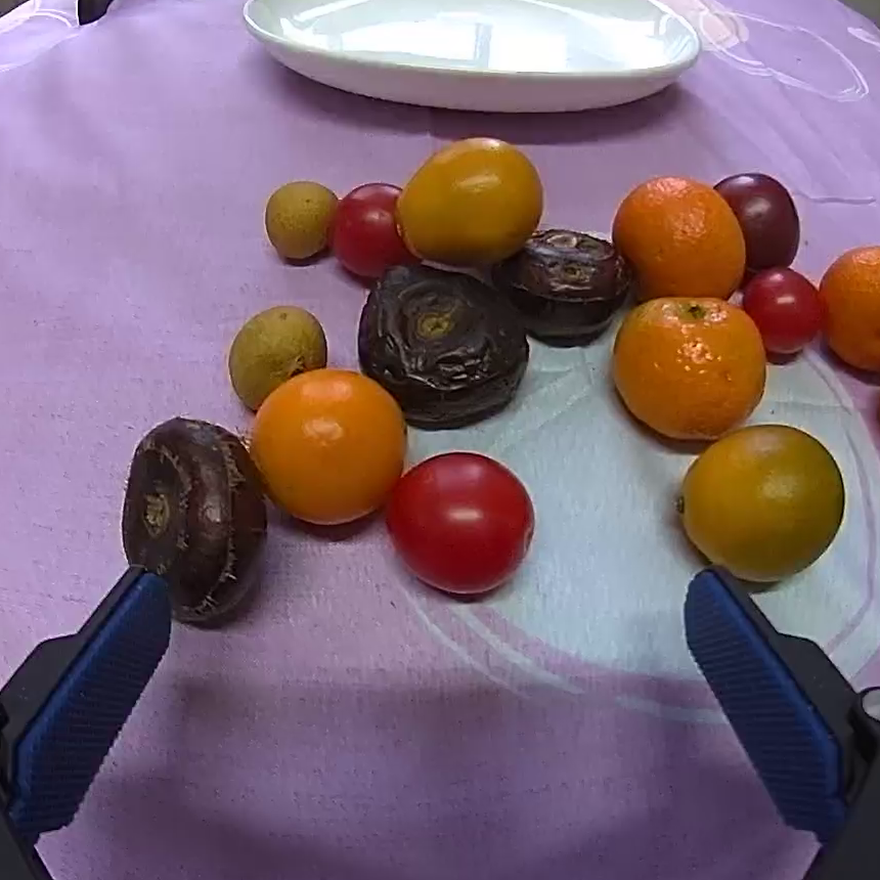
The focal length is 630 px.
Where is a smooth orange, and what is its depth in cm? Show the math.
Pixel: (330, 433)
Edges: (327, 369), (327, 524)
Size in pixels = 524 − 369 = 155 px
Actual size ≈ 3.3 cm
Depth = focal length × actual size / size in pixels = 630 × 3.3 / 155 = 13.4 cm
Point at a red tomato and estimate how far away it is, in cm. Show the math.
Pixel: (460, 517)
Edges: (395, 489), (525, 554)
Size in pixels = √((525 − 395)² + (554 − 489)²) = 145 px
Actual size ≈ 3.0 cm
Depth = focal length × actual size / size in pixels = 630 × 3.0 / 145 = 13.0 cm
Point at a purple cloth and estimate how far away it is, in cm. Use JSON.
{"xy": [381, 812], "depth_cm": 10.7}
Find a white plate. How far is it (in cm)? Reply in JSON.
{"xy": [421, 27], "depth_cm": 33.6}
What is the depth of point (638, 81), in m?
0.24
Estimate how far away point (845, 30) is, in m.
0.43
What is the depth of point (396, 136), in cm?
25.7
